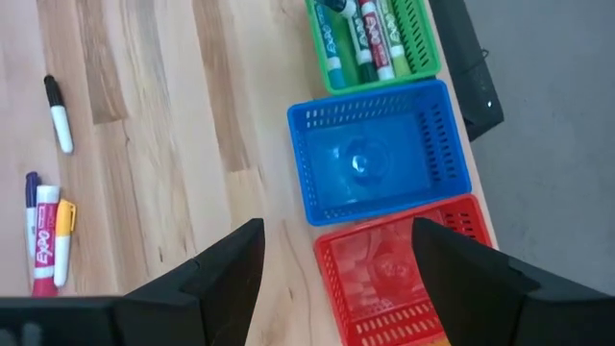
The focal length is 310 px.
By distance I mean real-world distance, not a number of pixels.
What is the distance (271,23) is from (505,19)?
4.366 ft

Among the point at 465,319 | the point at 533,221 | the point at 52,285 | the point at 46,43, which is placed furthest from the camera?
the point at 533,221

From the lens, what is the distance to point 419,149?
341 millimetres

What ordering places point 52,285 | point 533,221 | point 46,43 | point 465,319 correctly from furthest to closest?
1. point 533,221
2. point 46,43
3. point 52,285
4. point 465,319

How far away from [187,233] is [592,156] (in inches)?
59.85

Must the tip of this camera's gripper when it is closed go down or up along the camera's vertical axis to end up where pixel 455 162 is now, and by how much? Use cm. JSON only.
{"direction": "up", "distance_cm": 3.0}

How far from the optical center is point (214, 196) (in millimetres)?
336

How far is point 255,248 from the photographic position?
0.091 meters

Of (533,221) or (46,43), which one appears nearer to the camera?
(46,43)

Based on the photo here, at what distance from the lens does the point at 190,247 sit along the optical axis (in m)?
0.329

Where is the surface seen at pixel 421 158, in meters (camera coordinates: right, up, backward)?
(0.123, 0.019, -0.340)

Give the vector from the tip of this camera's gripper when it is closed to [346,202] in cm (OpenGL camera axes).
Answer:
(3.0, -1.0, -22.5)

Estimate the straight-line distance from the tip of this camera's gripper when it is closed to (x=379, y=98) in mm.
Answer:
220

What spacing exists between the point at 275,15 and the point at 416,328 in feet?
1.189

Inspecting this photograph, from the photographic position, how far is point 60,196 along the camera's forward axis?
332 mm

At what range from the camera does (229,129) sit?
34.4 centimetres

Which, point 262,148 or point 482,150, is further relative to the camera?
point 482,150

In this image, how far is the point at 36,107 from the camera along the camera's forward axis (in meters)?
0.344

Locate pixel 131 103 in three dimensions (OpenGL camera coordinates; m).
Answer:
(-0.198, 0.080, -0.346)

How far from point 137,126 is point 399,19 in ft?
1.022

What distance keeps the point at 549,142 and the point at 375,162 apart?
1.232 metres

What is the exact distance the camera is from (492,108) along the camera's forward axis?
2.329 ft

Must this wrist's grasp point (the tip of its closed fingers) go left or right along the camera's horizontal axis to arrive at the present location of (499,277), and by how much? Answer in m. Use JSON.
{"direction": "right", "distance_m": 0.029}

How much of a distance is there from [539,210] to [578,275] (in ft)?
0.872

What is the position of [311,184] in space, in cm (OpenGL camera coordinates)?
(0.3, -0.9, -31.5)

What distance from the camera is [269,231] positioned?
333mm

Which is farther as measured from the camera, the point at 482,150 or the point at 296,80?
the point at 482,150
